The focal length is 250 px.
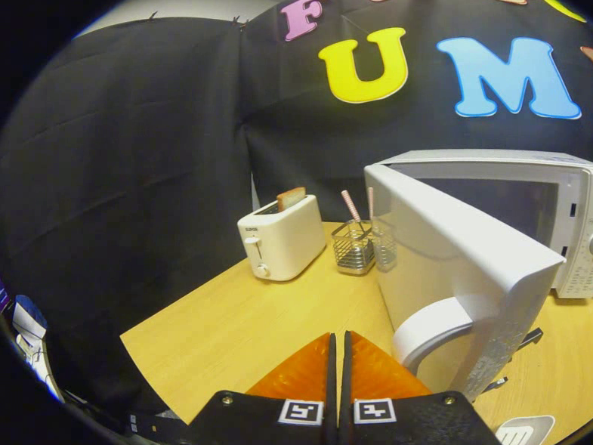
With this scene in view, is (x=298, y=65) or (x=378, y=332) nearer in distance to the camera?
(x=378, y=332)

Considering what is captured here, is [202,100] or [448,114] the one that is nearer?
[448,114]

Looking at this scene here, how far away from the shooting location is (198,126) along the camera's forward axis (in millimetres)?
829

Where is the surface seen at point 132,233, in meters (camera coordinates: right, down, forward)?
(-0.560, 0.031, 0.701)

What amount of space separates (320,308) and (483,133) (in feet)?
1.972

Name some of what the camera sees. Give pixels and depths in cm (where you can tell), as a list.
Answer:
- white slotted utensil [524,434]
- white box-shaped microwave oven [571,213]
- pale wooden tabletop [246,326]: 39.2 cm
- white two-slot toaster [282,237]: 49.3 cm

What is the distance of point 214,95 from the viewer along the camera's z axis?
84.4 centimetres

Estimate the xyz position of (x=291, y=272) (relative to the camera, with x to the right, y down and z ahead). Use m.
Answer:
(-0.012, 0.119, 0.511)

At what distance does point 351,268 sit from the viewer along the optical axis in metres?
0.472

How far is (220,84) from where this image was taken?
849 mm

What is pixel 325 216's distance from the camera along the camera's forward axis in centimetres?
87.5

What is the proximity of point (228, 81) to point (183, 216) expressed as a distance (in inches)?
26.15

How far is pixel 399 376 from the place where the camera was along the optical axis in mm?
79

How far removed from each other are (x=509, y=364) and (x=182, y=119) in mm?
1108

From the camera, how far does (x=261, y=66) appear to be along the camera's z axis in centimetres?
83.8

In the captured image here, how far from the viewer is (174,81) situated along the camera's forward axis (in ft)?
2.314

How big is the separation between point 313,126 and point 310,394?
843 mm

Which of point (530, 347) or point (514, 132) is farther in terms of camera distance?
point (514, 132)
